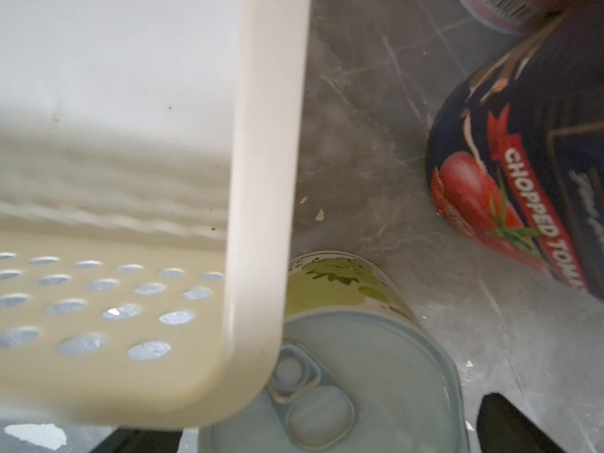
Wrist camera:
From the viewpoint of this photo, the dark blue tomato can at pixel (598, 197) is 0.060m away.
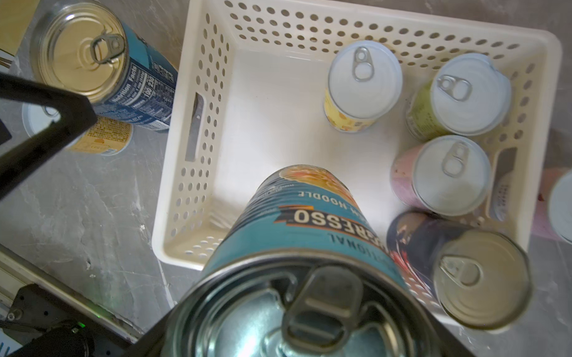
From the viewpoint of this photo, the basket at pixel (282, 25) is 0.224m away.
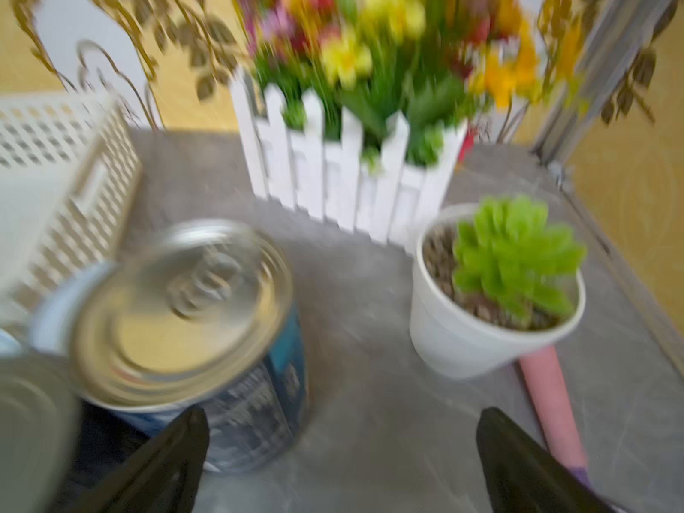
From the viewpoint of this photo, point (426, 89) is 0.182m away.
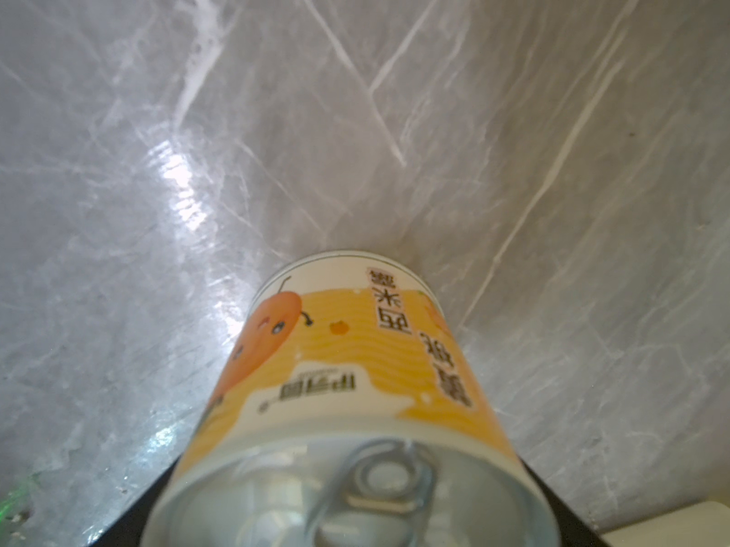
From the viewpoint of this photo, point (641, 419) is 0.143m away.
